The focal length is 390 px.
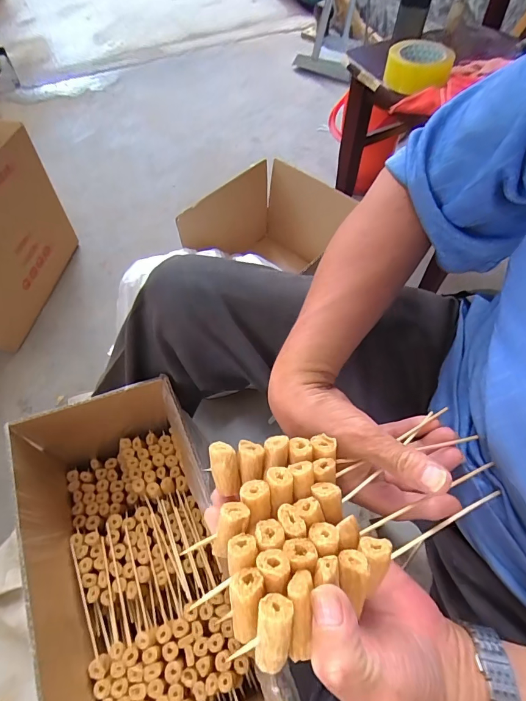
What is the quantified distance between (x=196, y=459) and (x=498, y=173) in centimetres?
38.9

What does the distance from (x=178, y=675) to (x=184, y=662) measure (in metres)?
0.01

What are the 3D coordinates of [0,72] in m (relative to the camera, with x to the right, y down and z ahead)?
(-0.877, -0.930, 1.299)

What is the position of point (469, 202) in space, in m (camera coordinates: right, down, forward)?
(0.155, -0.112, 0.291)

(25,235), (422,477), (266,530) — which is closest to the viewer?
(266,530)

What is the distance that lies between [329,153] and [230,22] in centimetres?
140.7

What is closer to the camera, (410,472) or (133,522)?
(410,472)

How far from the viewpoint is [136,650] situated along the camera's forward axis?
0.44 meters

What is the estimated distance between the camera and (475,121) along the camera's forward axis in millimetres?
285

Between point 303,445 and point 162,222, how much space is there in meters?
1.00

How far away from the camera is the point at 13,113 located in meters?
1.18

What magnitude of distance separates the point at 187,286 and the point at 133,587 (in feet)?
1.28

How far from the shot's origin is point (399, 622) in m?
0.23

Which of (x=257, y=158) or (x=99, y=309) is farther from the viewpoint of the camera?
(x=257, y=158)

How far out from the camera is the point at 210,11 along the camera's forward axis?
2.21m

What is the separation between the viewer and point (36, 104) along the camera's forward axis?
1.23m

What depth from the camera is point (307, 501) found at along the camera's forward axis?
237 millimetres

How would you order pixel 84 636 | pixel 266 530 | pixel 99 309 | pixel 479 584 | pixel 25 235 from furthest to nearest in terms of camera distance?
1. pixel 99 309
2. pixel 25 235
3. pixel 84 636
4. pixel 479 584
5. pixel 266 530

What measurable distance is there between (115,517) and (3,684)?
0.32m

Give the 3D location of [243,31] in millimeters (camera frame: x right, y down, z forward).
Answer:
(-103, -1712, 2079)

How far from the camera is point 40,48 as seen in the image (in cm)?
129.0

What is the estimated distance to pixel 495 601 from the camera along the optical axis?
0.31 meters

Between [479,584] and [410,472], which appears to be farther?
[479,584]
